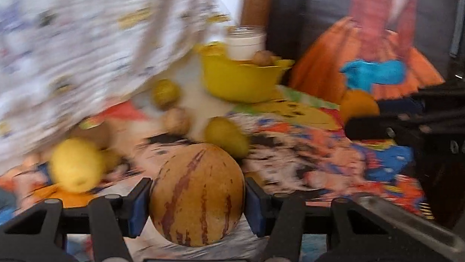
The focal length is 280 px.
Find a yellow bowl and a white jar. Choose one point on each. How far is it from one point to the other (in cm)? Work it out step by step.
Yellow bowl: at (243, 80), depth ≈ 54.3 cm
White jar: at (245, 42), depth ≈ 54.2 cm
Difference in the image plane ≈ 7.7 cm
Depth difference = 54.3 - 54.2 = 0.1 cm
Total distance = sqrt(difference in the image plane^2 + depth difference^2) = sqrt(7.7^2 + 0.1^2) = 7.7 cm
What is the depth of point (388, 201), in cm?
29.8
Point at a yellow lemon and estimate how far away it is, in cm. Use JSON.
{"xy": [76, 164], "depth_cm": 25.1}
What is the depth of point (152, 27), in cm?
42.4
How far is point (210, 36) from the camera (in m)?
0.67
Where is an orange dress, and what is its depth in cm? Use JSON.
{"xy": [381, 14], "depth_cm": 73.4}
